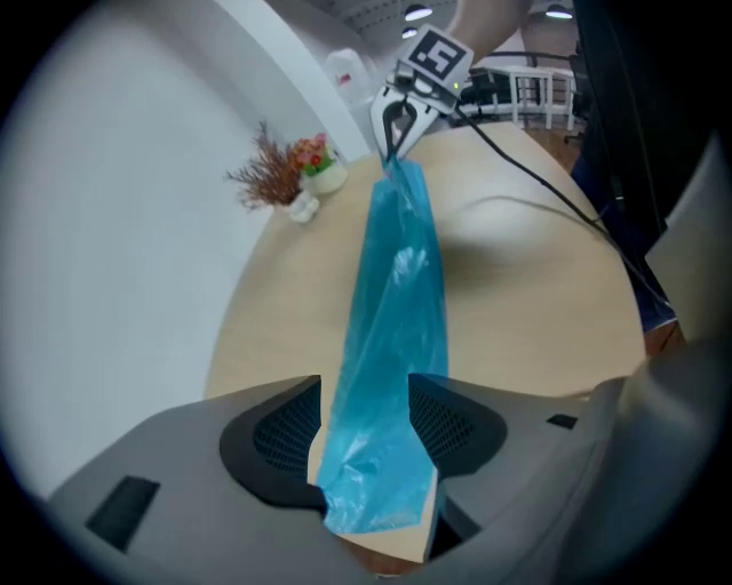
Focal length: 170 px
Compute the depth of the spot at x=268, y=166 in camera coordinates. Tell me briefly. The spot at x=268, y=166 sits about 0.365 meters away.
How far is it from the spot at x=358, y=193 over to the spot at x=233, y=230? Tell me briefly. Roughly 0.524 meters.
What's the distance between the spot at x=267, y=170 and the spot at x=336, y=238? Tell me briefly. About 0.271 meters.
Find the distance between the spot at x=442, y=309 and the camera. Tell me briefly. That's 0.226 meters.
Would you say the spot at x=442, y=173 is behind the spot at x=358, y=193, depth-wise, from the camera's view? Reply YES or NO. NO
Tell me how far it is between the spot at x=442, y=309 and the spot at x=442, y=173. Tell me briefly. About 0.338 meters apart.
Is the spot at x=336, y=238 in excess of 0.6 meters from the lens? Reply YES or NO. NO
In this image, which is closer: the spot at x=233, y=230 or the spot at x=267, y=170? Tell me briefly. Should be the spot at x=267, y=170.
